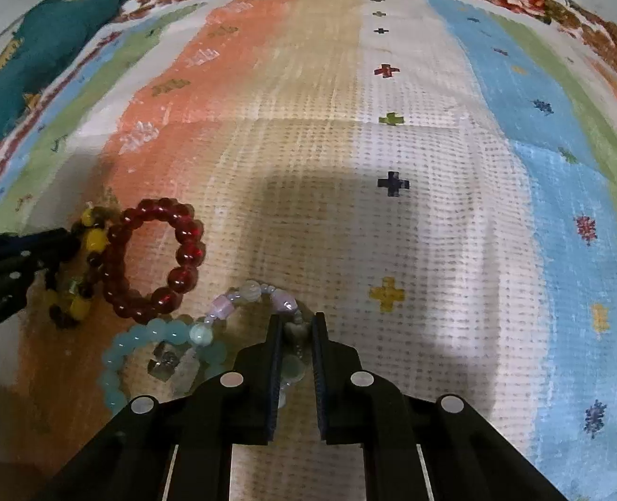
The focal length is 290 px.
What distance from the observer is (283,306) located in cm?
12.0

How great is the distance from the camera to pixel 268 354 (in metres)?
0.09

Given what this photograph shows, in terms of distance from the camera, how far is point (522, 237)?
0.401ft

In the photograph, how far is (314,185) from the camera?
0.492 feet

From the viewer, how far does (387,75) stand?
7.55 inches

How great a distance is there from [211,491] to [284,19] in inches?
15.76

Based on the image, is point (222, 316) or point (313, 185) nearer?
point (222, 316)

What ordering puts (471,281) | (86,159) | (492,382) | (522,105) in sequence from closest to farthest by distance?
1. (492,382)
2. (471,281)
3. (522,105)
4. (86,159)

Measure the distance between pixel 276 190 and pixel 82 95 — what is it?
37.1 centimetres

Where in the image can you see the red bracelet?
(181,249)

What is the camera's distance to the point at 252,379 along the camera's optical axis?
7.9 centimetres

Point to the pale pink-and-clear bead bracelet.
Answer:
(250, 294)

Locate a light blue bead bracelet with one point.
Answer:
(151,338)

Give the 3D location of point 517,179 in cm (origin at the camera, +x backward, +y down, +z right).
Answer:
(-13.8, -4.4, 12.6)

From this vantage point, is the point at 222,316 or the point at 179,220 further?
the point at 179,220

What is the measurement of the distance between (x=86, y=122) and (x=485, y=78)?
0.40 m

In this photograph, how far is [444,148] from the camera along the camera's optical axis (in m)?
0.15

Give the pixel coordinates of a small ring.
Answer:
[165,359]

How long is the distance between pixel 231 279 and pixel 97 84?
0.38m

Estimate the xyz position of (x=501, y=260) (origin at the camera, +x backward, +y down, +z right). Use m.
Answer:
(-0.119, 0.004, 0.094)

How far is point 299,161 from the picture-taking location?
15.8 centimetres
